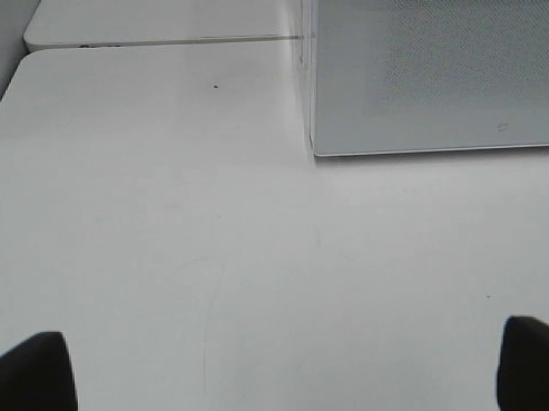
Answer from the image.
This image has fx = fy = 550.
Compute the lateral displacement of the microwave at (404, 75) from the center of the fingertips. Estimate: 10.6 centimeters to the right.
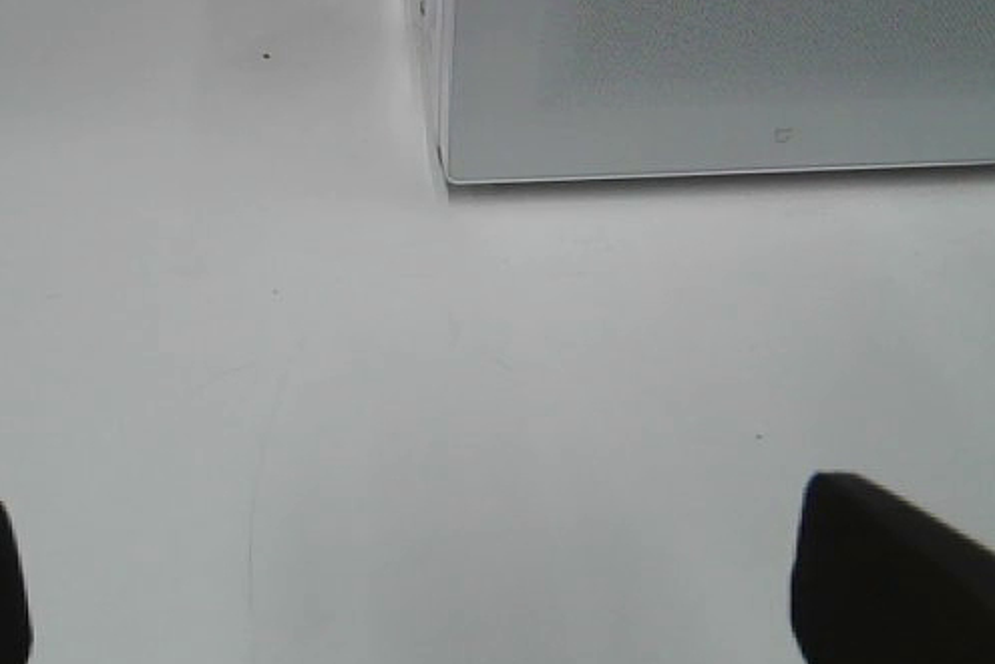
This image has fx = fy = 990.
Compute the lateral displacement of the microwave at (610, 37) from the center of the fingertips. Estimate: 9.6 centimeters to the right.
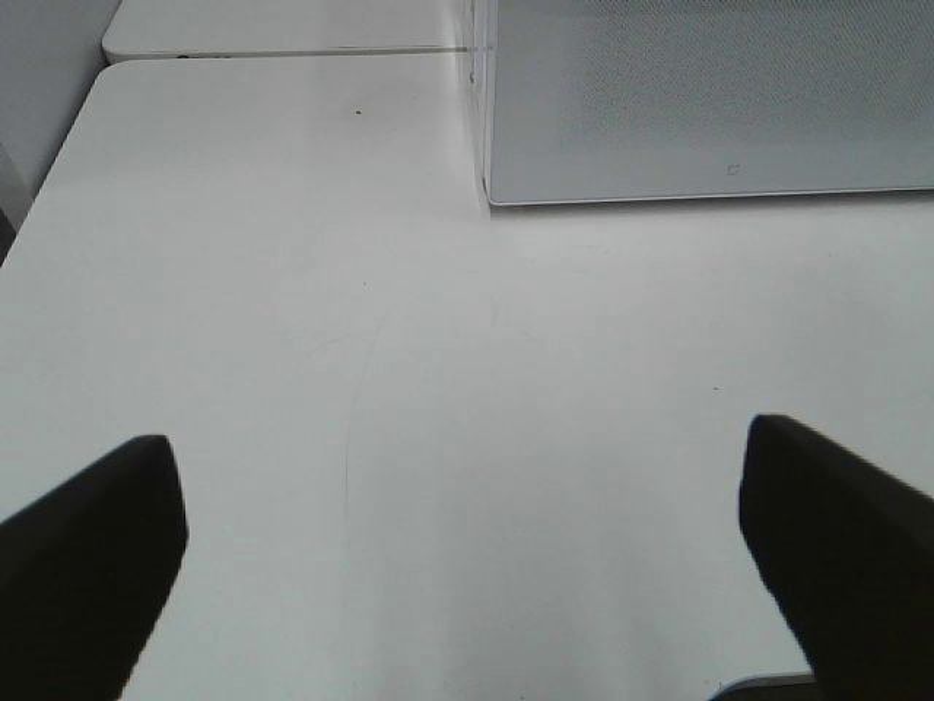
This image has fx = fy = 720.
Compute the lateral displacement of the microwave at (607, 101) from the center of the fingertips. Estimate: 9.6 centimeters to the right.
